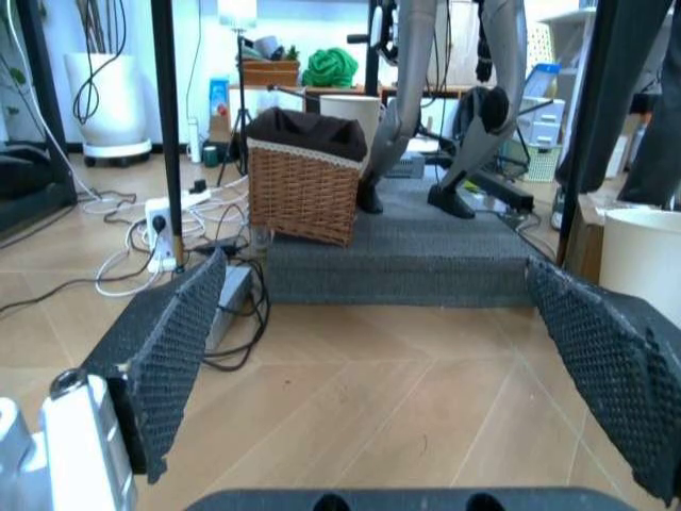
what depth is the spot at 216,360 at
Options: 5.4 ft | 0.5 ft | 2.5 ft | 1.2 ft
Answer: 2.5 ft
If I'm looking through this camera, how far away is the spot at 19,106?
Options: 7.4 ft | 3.9 ft | 13.9 ft
Answer: 7.4 ft
Is the spot at 62,459 more remote from the camera than the spot at 325,22?
Options: No | Yes
Answer: No
4 ft — is the spot at 256,93 closer than that to the camera?
Options: No | Yes
Answer: No
From the camera, how far is the spot at 320,22?
Options: 7.7 ft | 22.5 ft | 38.4 ft | 13.2 ft
Answer: 7.7 ft
Give me the depth of the spot at 178,397.
Options: 0.3 ft | 0.2 ft | 0.5 ft | 0.7 ft
Answer: 0.3 ft
Distance between the spot at 19,106 and the spot at 178,397 please
Options: 20.7 ft | 2.4 ft | 10.1 ft | 4.9 ft
Answer: 10.1 ft
What is the Euclidean distance between the spot at 325,22 and the spot at 216,360?
Options: 2.3 ft | 4.0 ft | 6.9 ft | 12.0 ft
Answer: 6.9 ft
